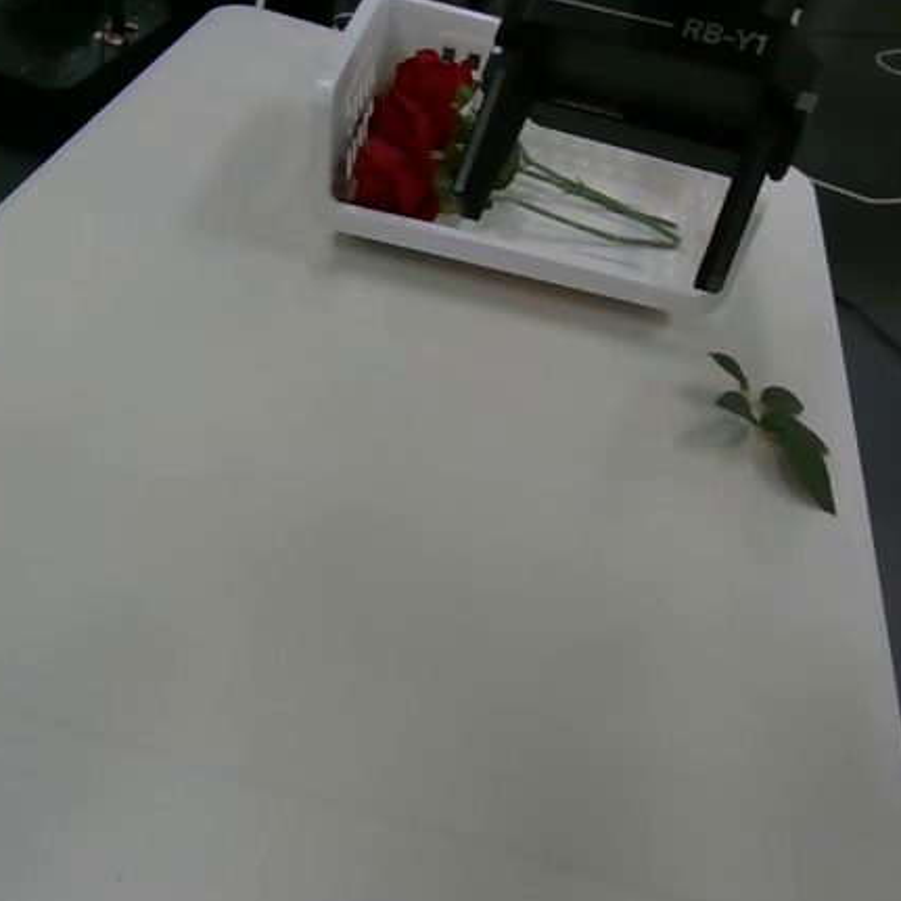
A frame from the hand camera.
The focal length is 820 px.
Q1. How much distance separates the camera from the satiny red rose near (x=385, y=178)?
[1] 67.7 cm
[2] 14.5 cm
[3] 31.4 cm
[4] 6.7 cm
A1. [1]

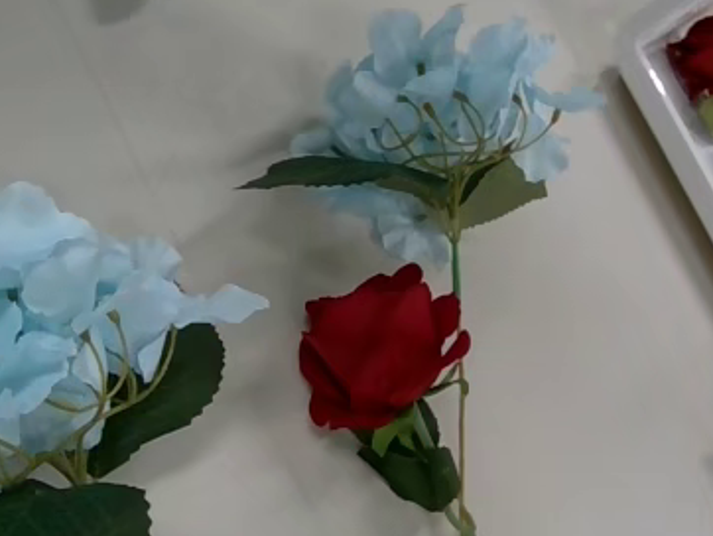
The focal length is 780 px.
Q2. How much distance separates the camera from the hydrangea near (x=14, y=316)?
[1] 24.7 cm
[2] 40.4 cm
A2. [1]

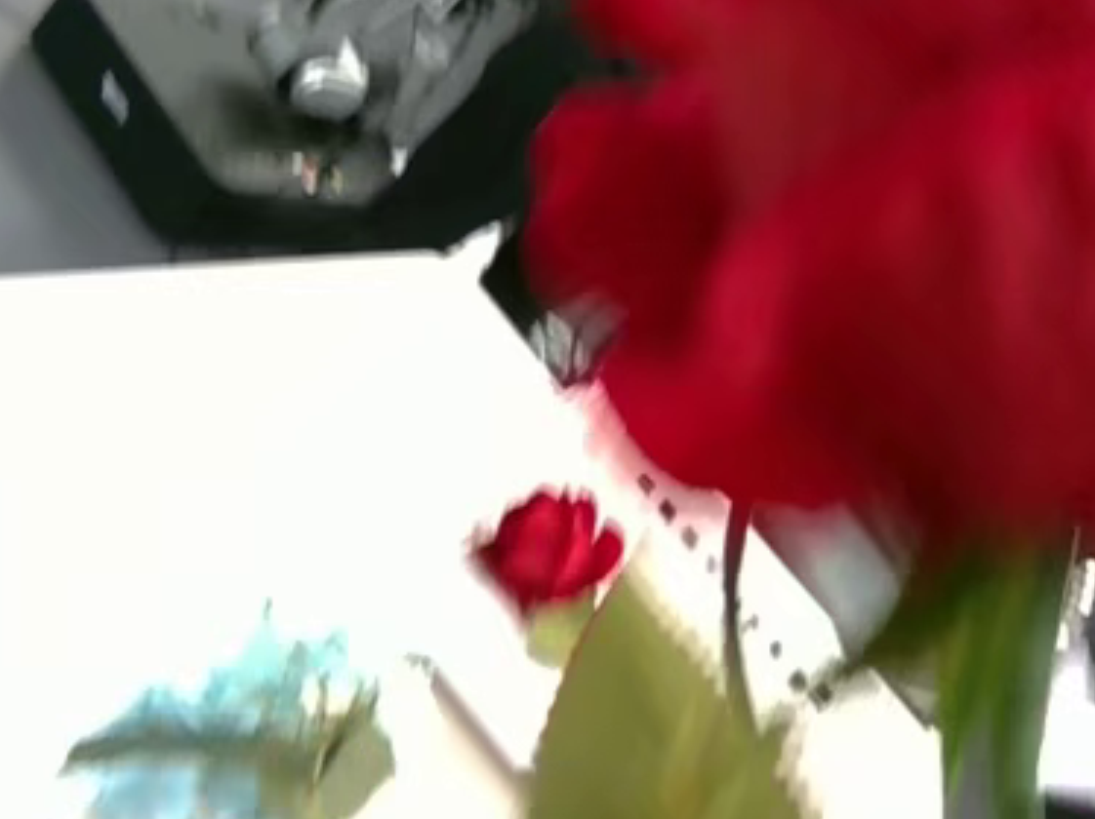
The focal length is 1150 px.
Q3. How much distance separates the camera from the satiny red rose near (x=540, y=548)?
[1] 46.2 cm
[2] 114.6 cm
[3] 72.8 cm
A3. [3]

